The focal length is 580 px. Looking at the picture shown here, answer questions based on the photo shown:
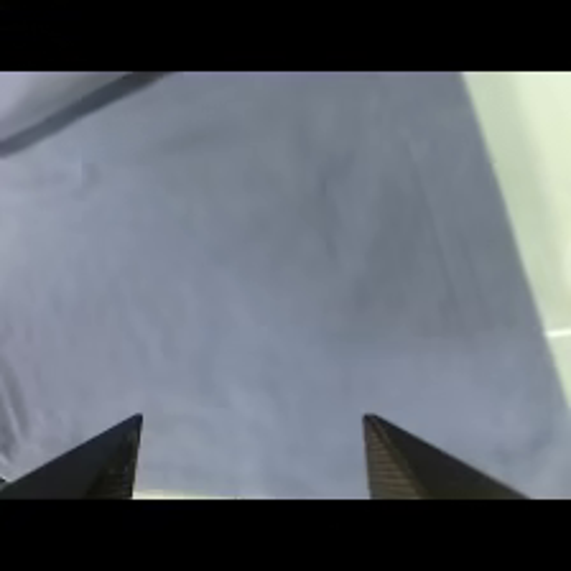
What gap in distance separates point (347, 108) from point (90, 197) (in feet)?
0.456

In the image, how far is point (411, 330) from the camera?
0.661 feet

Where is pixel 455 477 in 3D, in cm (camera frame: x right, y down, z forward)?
(5.0, 3.9, 14.3)

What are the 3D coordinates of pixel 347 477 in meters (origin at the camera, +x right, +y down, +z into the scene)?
(0.042, 0.067, 0.244)

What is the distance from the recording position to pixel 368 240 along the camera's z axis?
0.200 m

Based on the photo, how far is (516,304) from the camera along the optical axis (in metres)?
0.178

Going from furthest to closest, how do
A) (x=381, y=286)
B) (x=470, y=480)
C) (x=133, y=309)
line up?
(x=133, y=309) → (x=381, y=286) → (x=470, y=480)

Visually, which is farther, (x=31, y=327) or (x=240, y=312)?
(x=31, y=327)

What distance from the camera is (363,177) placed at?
0.193 m

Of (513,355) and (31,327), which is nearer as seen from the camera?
(513,355)

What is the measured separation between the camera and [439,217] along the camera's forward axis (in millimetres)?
182

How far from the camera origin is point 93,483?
0.483 ft

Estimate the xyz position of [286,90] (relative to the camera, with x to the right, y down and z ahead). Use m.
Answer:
(0.013, -0.077, 0.197)

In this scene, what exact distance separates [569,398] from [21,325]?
0.965 feet

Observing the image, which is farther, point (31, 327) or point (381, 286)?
point (31, 327)

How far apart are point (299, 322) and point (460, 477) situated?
99 mm

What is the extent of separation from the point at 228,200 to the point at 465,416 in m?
0.119

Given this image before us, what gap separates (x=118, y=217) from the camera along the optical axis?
0.270m

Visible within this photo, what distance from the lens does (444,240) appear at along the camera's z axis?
0.184 metres

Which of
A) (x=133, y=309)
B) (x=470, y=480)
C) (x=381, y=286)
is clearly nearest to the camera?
(x=470, y=480)

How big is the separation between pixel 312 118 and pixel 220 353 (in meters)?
0.111

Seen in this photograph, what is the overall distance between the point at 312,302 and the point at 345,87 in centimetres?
7.7

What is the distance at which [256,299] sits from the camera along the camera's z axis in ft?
0.784
